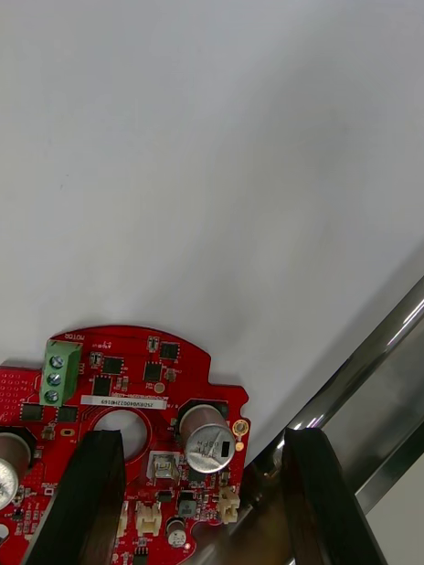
The estimated depth of the metal tray located at (389, 353) from the camera is 13.3 cm.
The vector from the metal tray located at (389, 353) to the round red circuit board located at (132, 399) has a length of 9.3 cm.
From where the picture was taken, the round red circuit board located at (132, 399) is about 12.0 cm away.
The spot at pixel (297, 274) appears at a camera distance of 12.8 cm.
The distance separating the spot at pixel (333, 397) and the spot at pixel (153, 343) is roughly 7.1 cm.
Seen from the camera, the spot at pixel (333, 397) lies further off than the spot at pixel (80, 372) by about 2.2 cm.
Taking depth into account, the spot at pixel (183, 380) and the spot at pixel (297, 274) are 5.4 cm apart.
The spot at pixel (153, 343) is at a depth of 12.0 cm.
